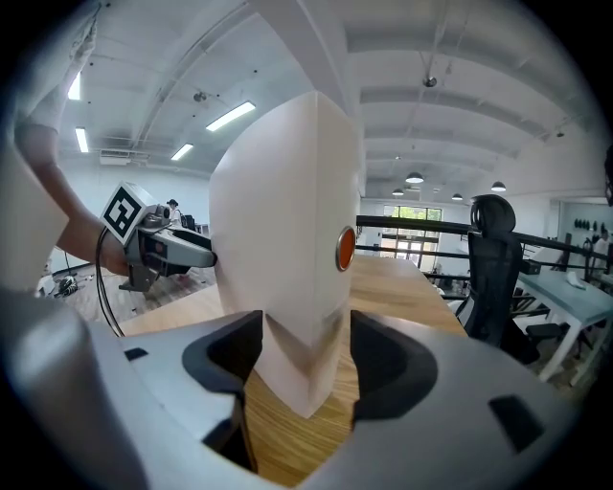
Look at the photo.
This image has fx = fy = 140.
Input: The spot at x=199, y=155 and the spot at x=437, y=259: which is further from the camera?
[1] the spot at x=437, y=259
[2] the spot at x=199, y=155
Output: 1
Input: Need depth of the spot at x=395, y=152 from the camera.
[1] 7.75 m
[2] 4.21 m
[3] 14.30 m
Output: 2
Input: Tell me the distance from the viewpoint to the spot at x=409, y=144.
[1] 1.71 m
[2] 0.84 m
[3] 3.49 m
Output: 3
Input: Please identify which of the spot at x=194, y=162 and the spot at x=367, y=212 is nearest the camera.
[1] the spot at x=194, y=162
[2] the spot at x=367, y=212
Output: 1
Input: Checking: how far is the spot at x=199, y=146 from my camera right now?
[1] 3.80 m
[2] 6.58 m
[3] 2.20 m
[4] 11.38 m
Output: 1
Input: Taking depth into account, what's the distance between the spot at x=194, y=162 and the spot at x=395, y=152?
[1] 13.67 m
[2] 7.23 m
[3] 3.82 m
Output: 2
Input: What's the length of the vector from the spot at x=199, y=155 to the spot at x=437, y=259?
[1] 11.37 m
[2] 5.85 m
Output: 1
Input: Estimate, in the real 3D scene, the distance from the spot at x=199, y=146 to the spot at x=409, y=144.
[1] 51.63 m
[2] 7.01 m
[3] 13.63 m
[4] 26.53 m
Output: 2
